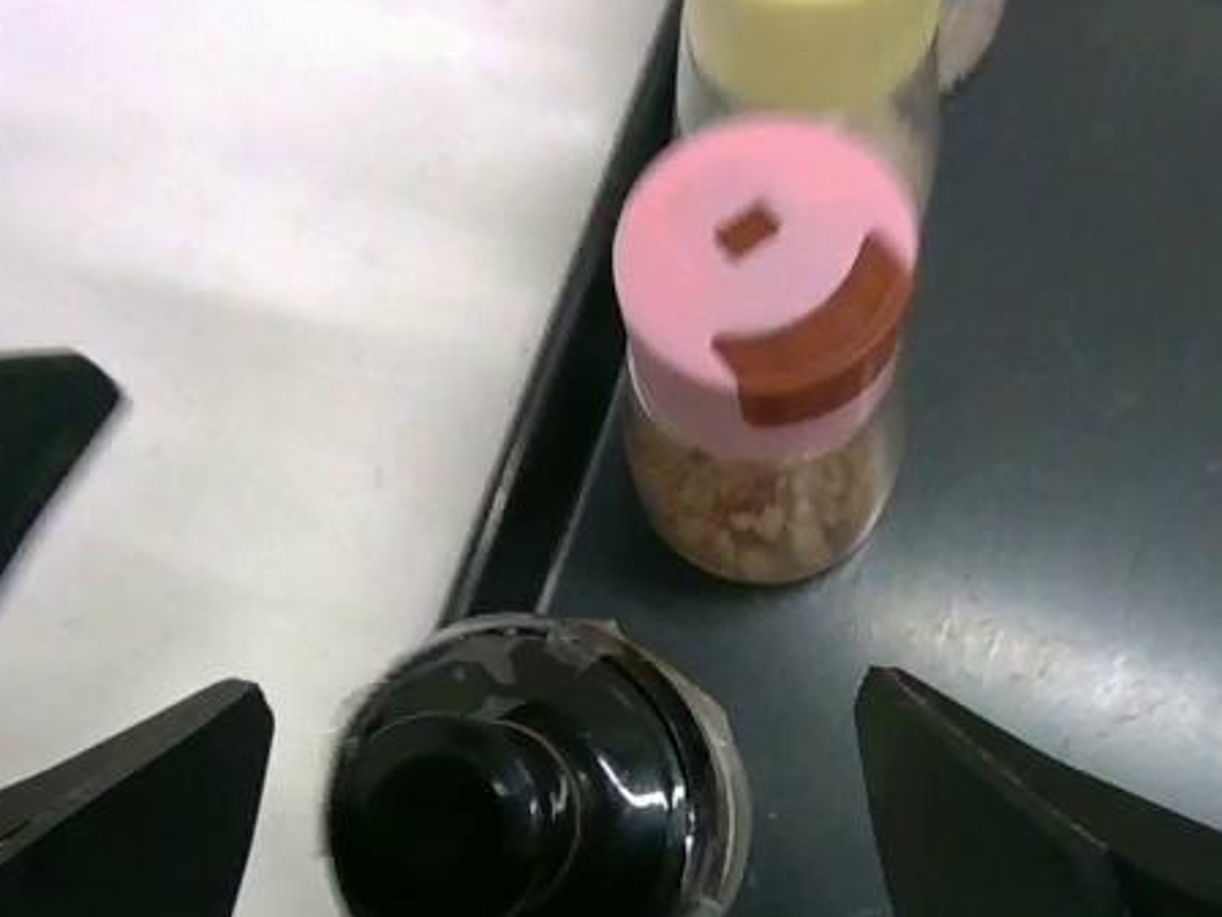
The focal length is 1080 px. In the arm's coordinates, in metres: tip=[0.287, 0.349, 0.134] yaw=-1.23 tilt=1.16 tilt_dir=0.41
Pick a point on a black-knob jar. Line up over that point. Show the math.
Black-knob jar: at (529, 853)
Spot straight below the gripper: (559, 700)
Error right in the picture ≈ 0.000 m
Error up in the picture ≈ -0.021 m
Picture right, in the arm's axes = (cos(yaw), sin(yaw)) = (cos(-1.23), sin(-1.23)) = (0.334, -0.942)
Picture up, in the arm's axes = (-sin(yaw), cos(yaw)) = (0.942, 0.334)
Move = error right × picture right + error up × picture up = 0.000 × (0.334, -0.942) + (-0.021) × (0.942, 0.334) = (-0.020, -0.007) m
New position = tip + move = (0.287, 0.349) + (-0.020, -0.007) = (0.267, 0.342) m
Distance to move = √((-0.020)² + (-0.007)²) = 0.021 m
Already lined up (within 0.02 m)? 0.021 ≥ 0.02, so no
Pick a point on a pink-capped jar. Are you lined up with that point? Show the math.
Pink-capped jar: at (768, 308)
Spot straight below the gripper: (559, 700)
Error right in the picture ≈ 0.032 m
Error up in the picture ≈ 0.059 m
Picture right, in the arm's axes = (cos(yaw), sin(yaw)) = (cos(-1.23), sin(-1.23)) = (0.334, -0.942)
Picture up, in the arm's axes = (-sin(yaw), cos(yaw)) = (0.942, 0.334)
Move = error right × picture right + error up × picture up = 0.032 × (0.334, -0.942) + 0.059 × (0.942, 0.334) = (0.066, -0.010) m
New position = tip + move = (0.287, 0.349) + (0.066, -0.010) = (0.353, 0.339) m
Distance to move = √(0.066² + (-0.010)²) = 0.067 m
Lined up (within 0.02 m)? 0.067 ≥ 0.02, so no
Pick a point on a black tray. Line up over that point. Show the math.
Black tray: at (1190, 444)
Spot straight below the gripper: (559, 700)
Error right in the picture ≈ 0.130 m
Error up in the picture ≈ 0.072 m
Picture right, in the arm's axes = (cos(yaw), sin(yaw)) = (cos(-1.23), sin(-1.23)) = (0.334, -0.942)
Picture up, in the arm's axes = (-sin(yaw), cos(yaw)) = (0.942, 0.334)
Move = error right × picture right + error up × picture up = 0.130 × (0.334, -0.942) + 0.072 × (0.942, 0.334) = (0.111, -0.098) m
New position = tip + move = (0.287, 0.349) + (0.111, -0.098) = (0.398, 0.251) m
Distance to move = √(0.111² + (-0.098)²) = 0.148 m
Already lined up (within 0.02 m)? 0.148 ≥ 0.02, so no
